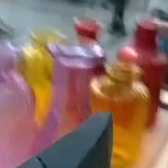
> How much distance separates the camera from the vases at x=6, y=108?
25.6 cm, roughly.
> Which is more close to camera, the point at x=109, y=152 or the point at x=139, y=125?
It's the point at x=109, y=152.
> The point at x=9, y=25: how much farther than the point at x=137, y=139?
404.2 cm behind.
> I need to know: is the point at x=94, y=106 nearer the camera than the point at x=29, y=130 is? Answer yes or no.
No.
